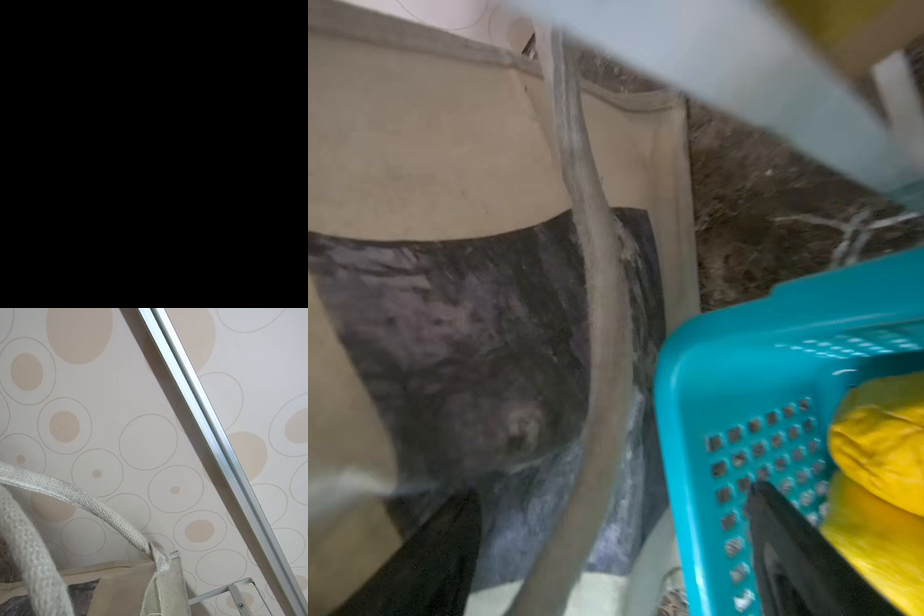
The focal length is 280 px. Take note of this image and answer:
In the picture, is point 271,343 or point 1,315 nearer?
point 1,315

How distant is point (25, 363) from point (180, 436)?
30.1 cm

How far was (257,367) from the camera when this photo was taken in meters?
0.52

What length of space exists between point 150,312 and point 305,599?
2.074 ft

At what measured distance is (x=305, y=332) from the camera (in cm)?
51.2

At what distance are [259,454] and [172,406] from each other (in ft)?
0.58

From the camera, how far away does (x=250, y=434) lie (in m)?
0.56

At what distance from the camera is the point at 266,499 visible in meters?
0.62

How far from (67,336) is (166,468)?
0.29 m

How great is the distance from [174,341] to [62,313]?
0.18 metres

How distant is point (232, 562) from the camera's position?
0.69m

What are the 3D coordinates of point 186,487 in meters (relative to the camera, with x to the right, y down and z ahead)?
(0.056, 0.049, 0.595)

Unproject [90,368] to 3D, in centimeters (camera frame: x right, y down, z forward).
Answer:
(-10.8, -14.7, 47.2)

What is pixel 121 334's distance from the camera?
1.518ft

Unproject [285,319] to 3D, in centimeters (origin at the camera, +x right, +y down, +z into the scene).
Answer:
(17.1, -18.7, 49.9)

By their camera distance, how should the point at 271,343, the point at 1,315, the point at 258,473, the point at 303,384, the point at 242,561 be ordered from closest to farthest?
the point at 1,315 → the point at 271,343 → the point at 303,384 → the point at 258,473 → the point at 242,561

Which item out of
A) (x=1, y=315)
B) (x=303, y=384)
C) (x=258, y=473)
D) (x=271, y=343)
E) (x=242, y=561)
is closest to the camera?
(x=1, y=315)

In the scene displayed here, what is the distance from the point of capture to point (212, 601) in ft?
2.40

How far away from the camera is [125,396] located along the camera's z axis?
19.79 inches

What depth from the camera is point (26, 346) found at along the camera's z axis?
43.7cm

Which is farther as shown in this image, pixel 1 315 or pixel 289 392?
pixel 289 392

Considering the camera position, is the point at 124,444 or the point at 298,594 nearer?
the point at 124,444

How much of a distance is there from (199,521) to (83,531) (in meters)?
0.25
